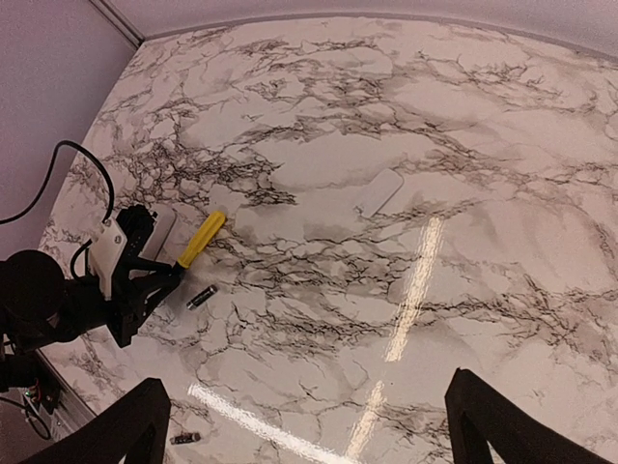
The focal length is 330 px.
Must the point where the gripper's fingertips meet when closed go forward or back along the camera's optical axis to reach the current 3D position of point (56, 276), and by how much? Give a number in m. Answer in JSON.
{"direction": "forward", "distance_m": 0.116}

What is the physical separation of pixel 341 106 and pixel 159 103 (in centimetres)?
34.0

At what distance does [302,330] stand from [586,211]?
0.328 meters

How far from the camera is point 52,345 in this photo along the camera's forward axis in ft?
1.493

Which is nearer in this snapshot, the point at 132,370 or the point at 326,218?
the point at 326,218

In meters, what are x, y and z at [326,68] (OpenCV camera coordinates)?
(0.035, -0.223, 0.425)

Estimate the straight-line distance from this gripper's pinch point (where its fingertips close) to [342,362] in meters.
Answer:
0.227

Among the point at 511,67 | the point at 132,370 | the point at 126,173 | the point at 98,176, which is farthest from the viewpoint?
the point at 98,176

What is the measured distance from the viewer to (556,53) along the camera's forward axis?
31.6 cm

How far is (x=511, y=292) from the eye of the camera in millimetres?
269

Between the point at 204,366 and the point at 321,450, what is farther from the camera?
the point at 204,366

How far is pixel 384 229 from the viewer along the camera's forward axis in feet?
1.084

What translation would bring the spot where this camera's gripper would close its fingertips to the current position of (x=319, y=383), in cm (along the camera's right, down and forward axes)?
(1.5, 10.0, 21.0)

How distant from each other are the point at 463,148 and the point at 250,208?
25.4 cm

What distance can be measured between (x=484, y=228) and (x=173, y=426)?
1.365 ft

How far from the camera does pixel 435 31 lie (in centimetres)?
38.7

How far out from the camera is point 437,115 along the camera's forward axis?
13.73 inches

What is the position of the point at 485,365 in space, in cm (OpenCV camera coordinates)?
(16.9, 12.5, 25.7)

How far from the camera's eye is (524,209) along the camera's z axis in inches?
11.24

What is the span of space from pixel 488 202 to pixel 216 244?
30.9cm

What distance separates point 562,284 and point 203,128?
49.8cm

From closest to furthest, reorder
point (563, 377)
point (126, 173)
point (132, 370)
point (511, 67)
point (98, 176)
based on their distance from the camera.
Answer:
point (563, 377) → point (511, 67) → point (132, 370) → point (126, 173) → point (98, 176)

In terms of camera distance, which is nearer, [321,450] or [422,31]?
[321,450]

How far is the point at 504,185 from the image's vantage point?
0.985ft

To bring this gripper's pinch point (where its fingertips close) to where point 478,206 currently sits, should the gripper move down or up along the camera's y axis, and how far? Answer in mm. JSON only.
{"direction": "up", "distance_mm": 75}

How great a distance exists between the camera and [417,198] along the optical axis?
32.9 centimetres

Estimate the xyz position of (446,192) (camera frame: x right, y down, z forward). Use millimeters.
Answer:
(150, -38, 320)
